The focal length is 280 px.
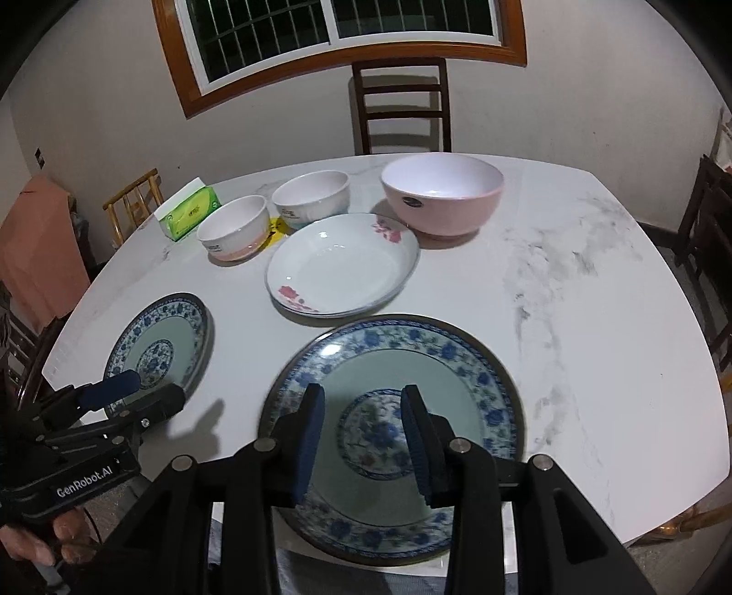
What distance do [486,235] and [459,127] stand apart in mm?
929

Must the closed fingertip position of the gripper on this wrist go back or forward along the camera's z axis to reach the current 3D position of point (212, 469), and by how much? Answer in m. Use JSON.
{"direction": "back", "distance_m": 0.066}

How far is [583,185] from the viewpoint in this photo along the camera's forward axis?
0.41 metres

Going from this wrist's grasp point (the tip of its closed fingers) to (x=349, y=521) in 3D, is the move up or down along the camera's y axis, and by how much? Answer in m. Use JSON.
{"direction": "down", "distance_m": 0.101}

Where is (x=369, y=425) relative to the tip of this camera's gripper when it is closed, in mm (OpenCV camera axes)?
(5, 45, 72)

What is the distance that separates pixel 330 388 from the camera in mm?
224

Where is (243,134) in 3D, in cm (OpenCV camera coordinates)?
(-54.4, -83.9, 101.1)

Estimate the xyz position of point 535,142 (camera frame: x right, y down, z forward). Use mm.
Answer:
(762, -761, 875)

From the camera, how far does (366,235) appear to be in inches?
13.47

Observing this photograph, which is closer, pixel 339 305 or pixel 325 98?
pixel 339 305

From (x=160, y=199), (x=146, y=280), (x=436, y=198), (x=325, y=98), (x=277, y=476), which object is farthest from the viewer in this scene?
(x=160, y=199)

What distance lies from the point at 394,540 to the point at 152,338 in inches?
14.27

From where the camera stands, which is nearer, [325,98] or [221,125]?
[325,98]

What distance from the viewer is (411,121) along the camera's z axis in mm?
943

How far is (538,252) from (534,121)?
3.415 ft

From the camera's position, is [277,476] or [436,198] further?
[436,198]

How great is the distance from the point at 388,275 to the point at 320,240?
0.361ft

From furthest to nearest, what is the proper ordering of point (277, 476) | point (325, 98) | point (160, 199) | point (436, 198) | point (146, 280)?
point (160, 199), point (325, 98), point (146, 280), point (436, 198), point (277, 476)

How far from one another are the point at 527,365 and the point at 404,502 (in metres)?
0.15

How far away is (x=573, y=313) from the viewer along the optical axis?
0.23m

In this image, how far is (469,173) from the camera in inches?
12.82

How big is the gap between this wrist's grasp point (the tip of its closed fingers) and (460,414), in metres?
0.10

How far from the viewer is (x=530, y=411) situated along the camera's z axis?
0.19 m

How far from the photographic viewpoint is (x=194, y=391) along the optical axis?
248 millimetres

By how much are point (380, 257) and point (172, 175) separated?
1.54m

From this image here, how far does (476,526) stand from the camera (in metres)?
0.05

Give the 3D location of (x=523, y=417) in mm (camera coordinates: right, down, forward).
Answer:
(113, 71, 164)
